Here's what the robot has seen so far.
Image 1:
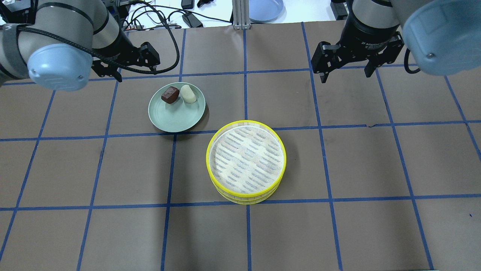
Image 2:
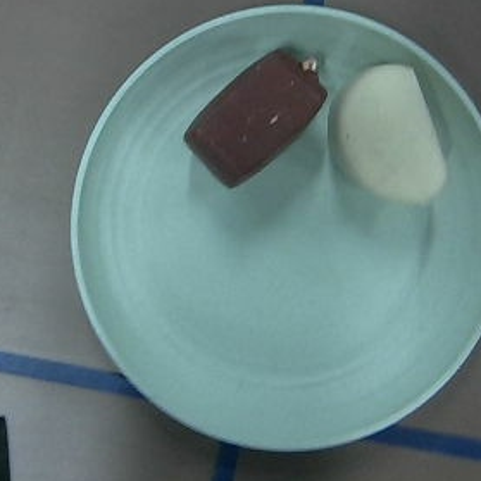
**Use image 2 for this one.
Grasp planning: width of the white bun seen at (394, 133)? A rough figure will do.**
4 centimeters.

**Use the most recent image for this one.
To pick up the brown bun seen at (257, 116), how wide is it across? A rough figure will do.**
4 centimeters.

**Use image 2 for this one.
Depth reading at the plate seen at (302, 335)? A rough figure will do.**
39 centimeters.

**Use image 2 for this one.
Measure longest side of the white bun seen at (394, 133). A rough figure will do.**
6 centimeters.

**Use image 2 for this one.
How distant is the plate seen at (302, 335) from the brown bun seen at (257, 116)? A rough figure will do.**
11 centimeters.

